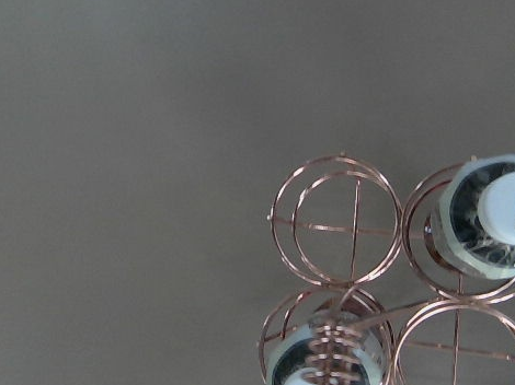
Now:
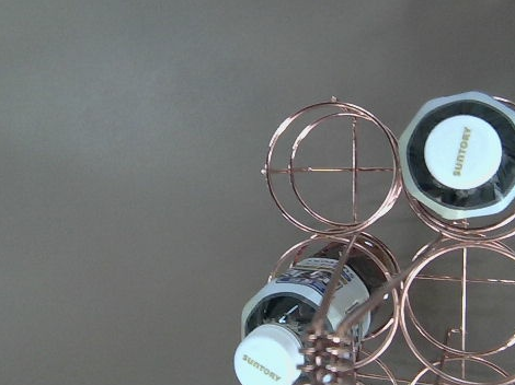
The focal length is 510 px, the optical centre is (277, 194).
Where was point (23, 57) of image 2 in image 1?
out of view
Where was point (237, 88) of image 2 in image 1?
out of view
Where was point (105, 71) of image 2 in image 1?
out of view
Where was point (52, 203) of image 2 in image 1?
out of view
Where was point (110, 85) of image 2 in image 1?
out of view
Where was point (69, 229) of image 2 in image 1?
out of view
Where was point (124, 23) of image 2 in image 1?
out of view
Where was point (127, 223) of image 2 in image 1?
out of view
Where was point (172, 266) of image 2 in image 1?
out of view
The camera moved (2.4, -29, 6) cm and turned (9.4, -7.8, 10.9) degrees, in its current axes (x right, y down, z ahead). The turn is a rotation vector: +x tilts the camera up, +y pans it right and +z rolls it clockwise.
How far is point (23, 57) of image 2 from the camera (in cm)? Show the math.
Same point in image 1: out of view, so can't triangulate
Estimated depth ~ 66.5 cm
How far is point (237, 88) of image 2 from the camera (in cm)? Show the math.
Same point in image 1: out of view, so can't triangulate
Estimated depth ~ 54.4 cm
